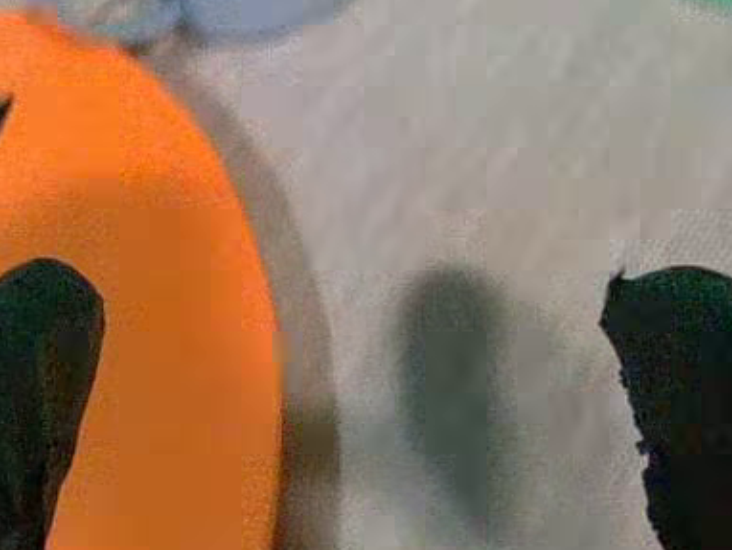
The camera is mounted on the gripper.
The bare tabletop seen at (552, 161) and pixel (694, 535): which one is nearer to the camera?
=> pixel (694, 535)
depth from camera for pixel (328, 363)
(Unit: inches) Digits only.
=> 6.7
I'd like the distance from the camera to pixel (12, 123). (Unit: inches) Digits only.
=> 8.6
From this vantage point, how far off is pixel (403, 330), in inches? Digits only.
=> 6.7
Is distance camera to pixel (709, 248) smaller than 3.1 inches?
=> no
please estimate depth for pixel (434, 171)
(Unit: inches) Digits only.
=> 7.5
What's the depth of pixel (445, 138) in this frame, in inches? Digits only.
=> 7.7
